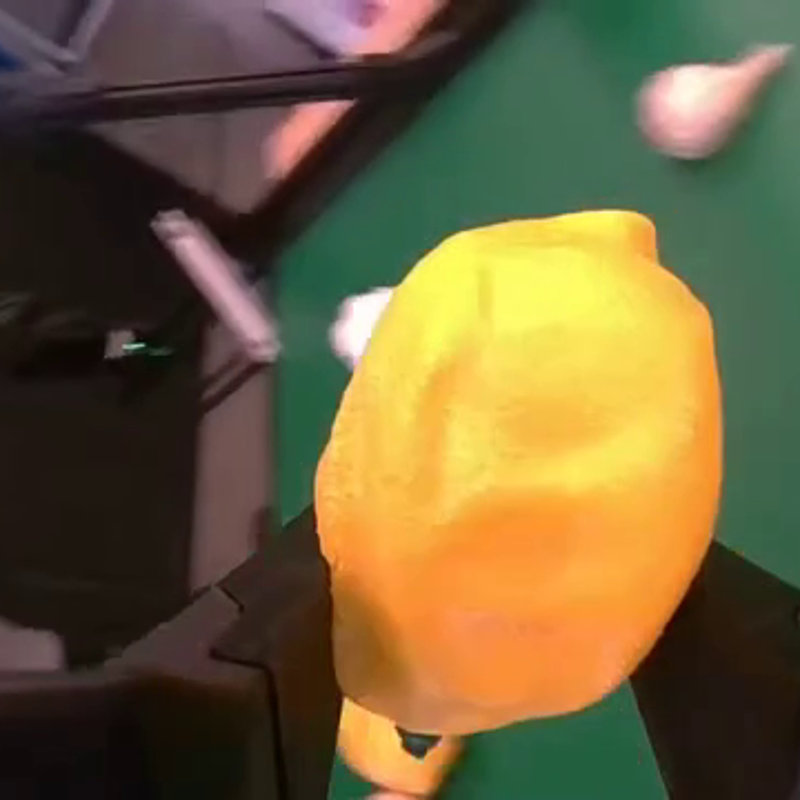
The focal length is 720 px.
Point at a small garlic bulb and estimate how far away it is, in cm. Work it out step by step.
Location: (698, 96)
Edges: (710, 65), (727, 139)
Span in pixels = sqrt((727 - 710)**2 + (139 - 65)**2) = 76 px
Physical span ~ 3.5 cm
Distance from the camera = focal length * physical span / span in pixels = 720 * 3.5 / 76 = 33.2 cm
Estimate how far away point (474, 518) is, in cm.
7.5
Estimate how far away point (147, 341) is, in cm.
80.8
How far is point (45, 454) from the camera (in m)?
2.206
